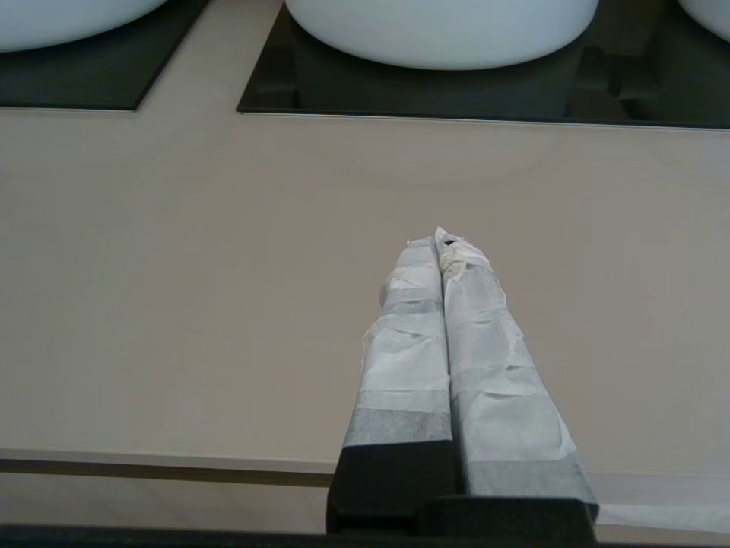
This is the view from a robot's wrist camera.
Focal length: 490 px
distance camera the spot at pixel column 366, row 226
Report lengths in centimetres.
Approximately 27.8 centimetres
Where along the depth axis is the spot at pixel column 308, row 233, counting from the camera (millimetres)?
Approximately 278 millimetres
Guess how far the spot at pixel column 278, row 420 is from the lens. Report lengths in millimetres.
Approximately 212 millimetres
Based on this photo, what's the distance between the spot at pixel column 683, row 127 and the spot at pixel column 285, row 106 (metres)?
Approximately 0.275 metres
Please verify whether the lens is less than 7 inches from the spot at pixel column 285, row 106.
No
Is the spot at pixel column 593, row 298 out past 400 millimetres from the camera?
No
